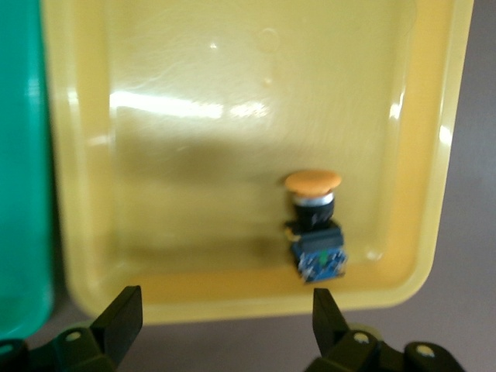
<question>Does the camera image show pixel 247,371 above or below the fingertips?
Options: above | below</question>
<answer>below</answer>
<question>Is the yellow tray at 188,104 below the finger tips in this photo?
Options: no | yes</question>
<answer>no</answer>
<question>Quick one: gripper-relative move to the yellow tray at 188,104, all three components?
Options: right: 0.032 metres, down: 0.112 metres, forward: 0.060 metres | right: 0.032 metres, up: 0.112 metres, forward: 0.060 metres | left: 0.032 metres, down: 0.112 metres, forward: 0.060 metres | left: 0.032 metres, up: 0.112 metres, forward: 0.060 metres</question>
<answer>left: 0.032 metres, up: 0.112 metres, forward: 0.060 metres</answer>
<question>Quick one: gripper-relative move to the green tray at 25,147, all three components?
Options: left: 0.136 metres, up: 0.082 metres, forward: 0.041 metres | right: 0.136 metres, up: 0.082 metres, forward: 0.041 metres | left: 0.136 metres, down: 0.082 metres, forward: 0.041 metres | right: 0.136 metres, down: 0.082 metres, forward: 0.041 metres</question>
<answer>left: 0.136 metres, up: 0.082 metres, forward: 0.041 metres</answer>
